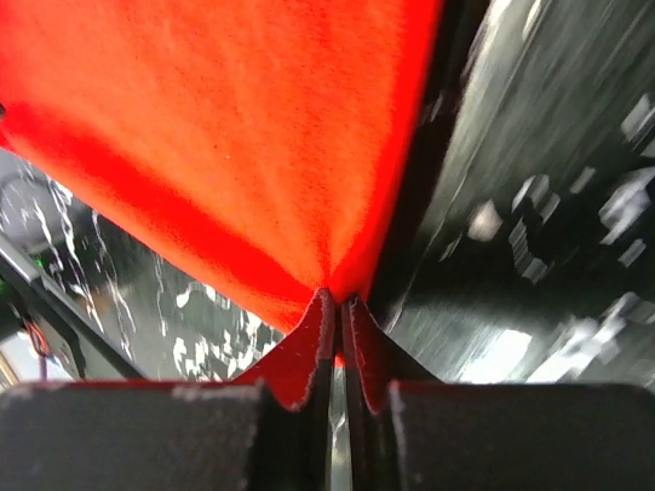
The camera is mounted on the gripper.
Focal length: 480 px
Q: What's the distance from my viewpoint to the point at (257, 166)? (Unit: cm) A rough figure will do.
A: Roughly 15 cm
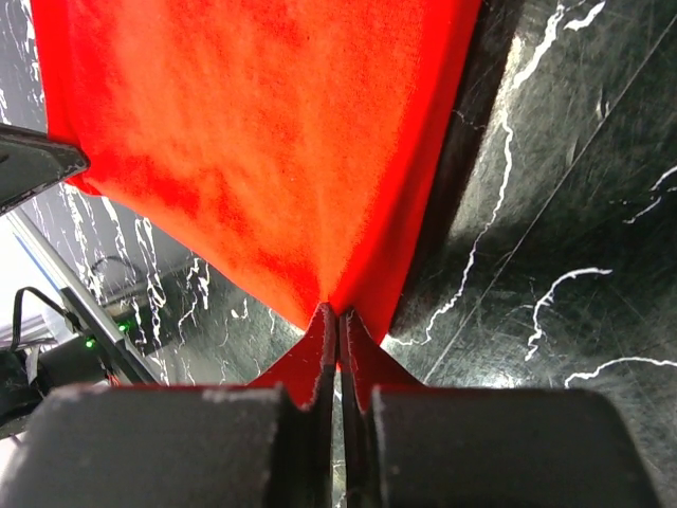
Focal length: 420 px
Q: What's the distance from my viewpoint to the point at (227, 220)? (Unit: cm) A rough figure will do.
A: Roughly 19 cm
